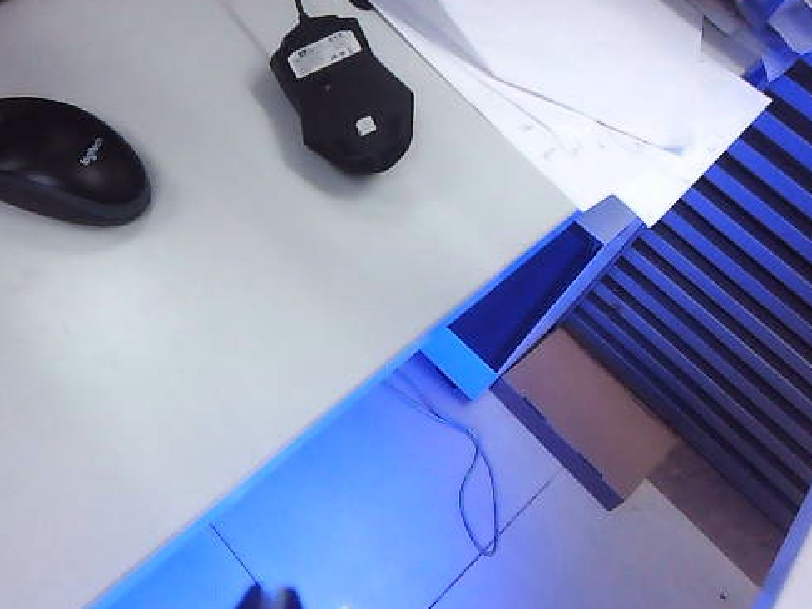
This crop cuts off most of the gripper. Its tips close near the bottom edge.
tool tip to the mouse at x=44, y=157 along axis	31 centimeters
the mouse at x=44, y=157 lateral position vs fingertips	15 centimeters to the left
